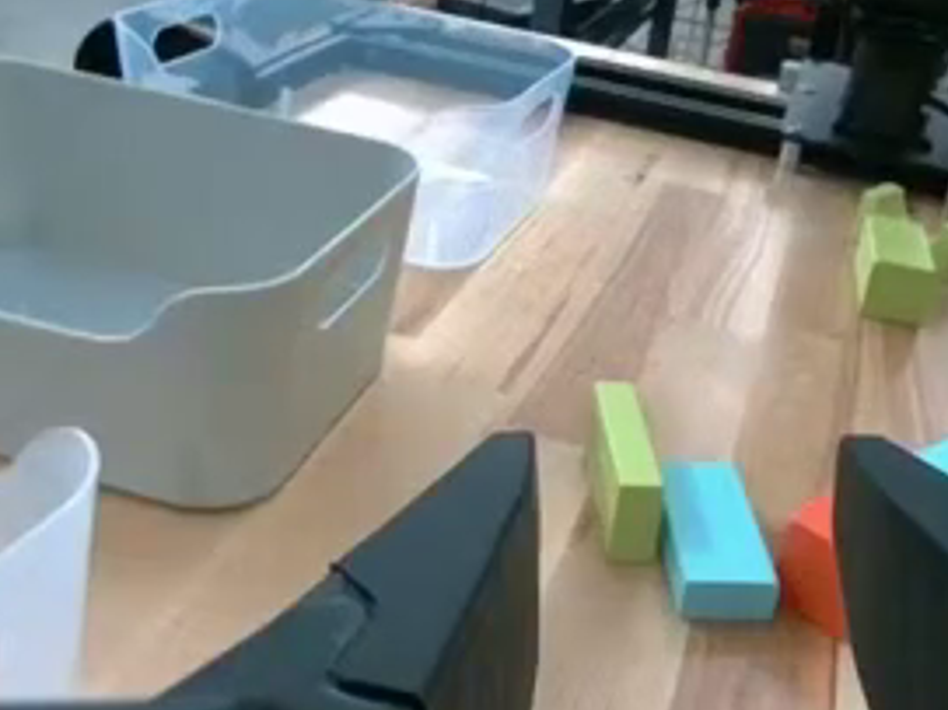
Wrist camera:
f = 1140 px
| the light blue block at column 718, row 550 measured width | 3.1 cm |
| the red-orange block at column 809, row 599 depth (from camera) | 34.3 cm |
| the light blue block at column 718, row 550 observed depth | 34.4 cm |
